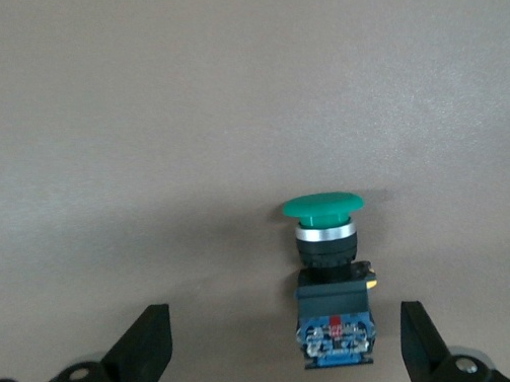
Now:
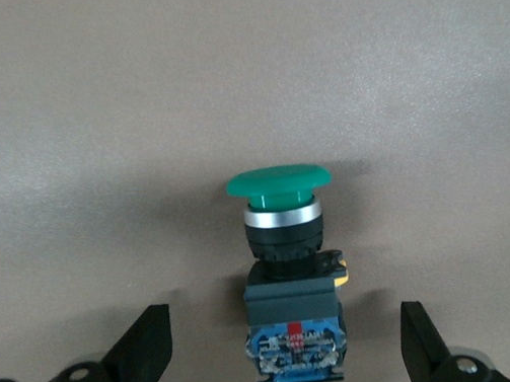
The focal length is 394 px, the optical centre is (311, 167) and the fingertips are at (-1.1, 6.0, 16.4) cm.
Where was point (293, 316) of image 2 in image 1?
[333, 310]
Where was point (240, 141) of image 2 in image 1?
[290, 173]
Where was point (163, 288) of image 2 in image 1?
[226, 289]
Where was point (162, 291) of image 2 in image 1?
[225, 291]
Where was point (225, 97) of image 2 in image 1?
[278, 138]
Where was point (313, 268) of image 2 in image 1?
[349, 273]
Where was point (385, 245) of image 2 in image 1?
[405, 258]
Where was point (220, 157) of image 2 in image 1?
[273, 185]
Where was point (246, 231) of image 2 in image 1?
[297, 244]
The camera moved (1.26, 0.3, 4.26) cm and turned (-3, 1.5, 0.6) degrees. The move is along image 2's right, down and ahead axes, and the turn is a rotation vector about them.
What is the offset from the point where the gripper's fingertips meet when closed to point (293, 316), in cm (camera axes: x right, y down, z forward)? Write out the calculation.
Same point in image 1: (333, 310)
Lens distortion: small
Corrected for the turn = (333, 310) rotated by (3, -1.5, -0.6) degrees = (324, 287)
Shift in x = 324 - 293 = 31 px
Pixels from centre = 324 - 311 = 13 px
Depth = (focal length · move right - pixels from centre · move ahead) / shift = (394 · 1.26 - 13 · 4.26) / 31 = (496.44 - 55.38) / 31 = 441.06 / 31 = 14.2 cm
Right of the camera = (x - centre x) · depth / focal length = (293 - 311) · 14.2 / 394 = -0.6 cm
Down from the camera = (y - centre y) · depth / focal length = (316 - 167) · 14.2 / 394 = 5.4 cm
From the fingertips = (right, down, depth) - fingertips = (-0.6, 5.4, 14.2) - (-1.1, 6.0, 16.4) = (0.5, -0.6, -2.2) cm
Between the fingers? yes
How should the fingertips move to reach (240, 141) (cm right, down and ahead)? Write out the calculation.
Same point in image 1: (290, 173)
Lens distortion: small
Corrected for the turn = (290, 173) rotated by (3, -1.5, -0.6) degrees = (280, 153)
Shift in x = 280 - 240 = 40 px
Pixels from centre = 280 - 311 = -31 px
Depth = (focal length · move right - pixels from centre · move ahead) / shift = (394 · 1.26 - (-31) · 4.26) / 40 = (496.44 - (-132.06)) / 40 = 628.5 / 40 = 15.7 cm
Right of the camera = (x - centre x) · depth / focal length = (240 - 311) · 15.7 / 394 = -2.8 cm
Down from the camera = (y - centre y) · depth / focal length = (141 - 167) · 15.7 / 394 = -1.0 cm
From the fingertips = (right, down, depth) - fingertips = (-2.8, -1.0, 15.7) - (-1.1, 6.0, 16.4) = (-1.7, -7.0, -0.7) cm
Between the fingers? no
